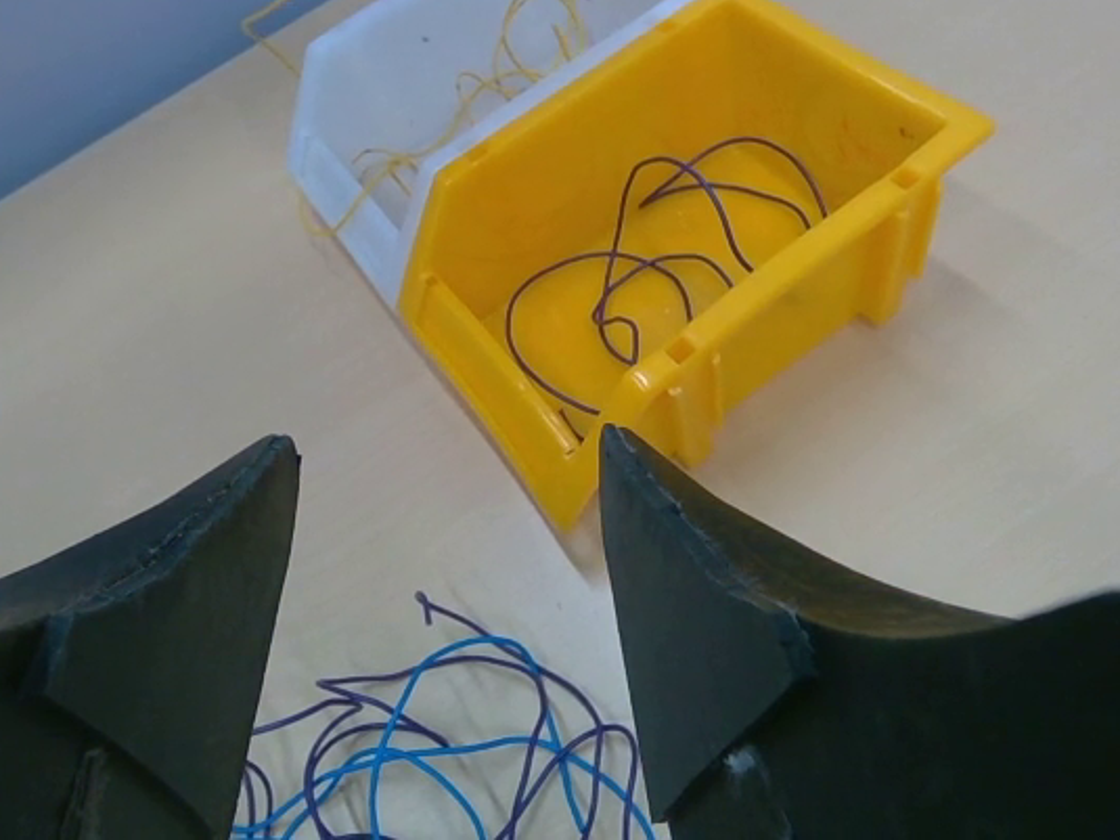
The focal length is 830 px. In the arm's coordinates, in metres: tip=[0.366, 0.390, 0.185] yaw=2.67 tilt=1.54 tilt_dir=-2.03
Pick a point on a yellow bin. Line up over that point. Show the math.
Yellow bin: pixel (493, 359)
Where the gripper would land: (585, 689)
Gap right in the image: about -0.016 m
Gap up in the image: about 0.100 m
Image right, in the arm's axes = (cos(yaw), sin(yaw)) = (cos(2.67), sin(2.67)) = (-0.891, 0.454)
Image up, in the arm's axes = (-sin(yaw), cos(yaw)) = (-0.454, -0.891)
Move = gap right * image right + gap up * image up = -0.016 * (-0.891, 0.454) + 0.100 * (-0.454, -0.891) = (-0.031, -0.096) m
Target = tip + move = (0.366, 0.390) + (-0.031, -0.096) = (0.335, 0.294) m
Distance to move = sqrt((-0.031)^2 + (-0.096)^2) = 0.101 m
Lined up before the move (within 0.02 m)? 0.101 >= 0.02, so no
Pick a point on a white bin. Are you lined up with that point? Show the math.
White bin: pixel (407, 65)
Where the gripper would land: (585, 689)
Gap right in the image: about -0.051 m
Gap up in the image: about 0.269 m
Image right, in the arm's axes = (cos(yaw), sin(yaw)) = (cos(2.67), sin(2.67)) = (-0.891, 0.454)
Image up, in the arm's axes = (-sin(yaw), cos(yaw)) = (-0.454, -0.891)
Move = gap right * image right + gap up * image up = -0.051 * (-0.891, 0.454) + 0.269 * (-0.454, -0.891) = (-0.077, -0.263) m
Target = tip + move = (0.366, 0.390) + (-0.077, -0.263) = (0.289, 0.127) m
Distance to move = sqrt((-0.077)^2 + (-0.263)^2) = 0.274 m
Lined up (within 0.02 m)? 0.274 >= 0.02, so no
